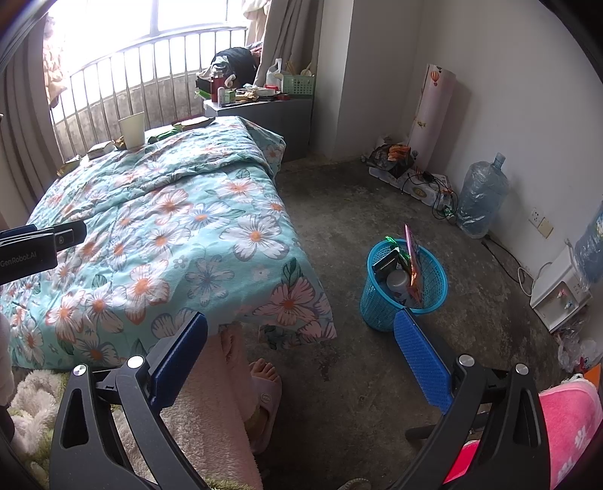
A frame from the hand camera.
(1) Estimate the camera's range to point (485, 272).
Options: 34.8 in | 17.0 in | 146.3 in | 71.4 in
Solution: 34.8 in
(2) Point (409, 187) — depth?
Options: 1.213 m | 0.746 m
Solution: 1.213 m
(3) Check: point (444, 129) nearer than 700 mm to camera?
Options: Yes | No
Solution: No
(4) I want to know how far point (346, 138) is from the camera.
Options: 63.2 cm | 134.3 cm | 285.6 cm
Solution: 134.3 cm
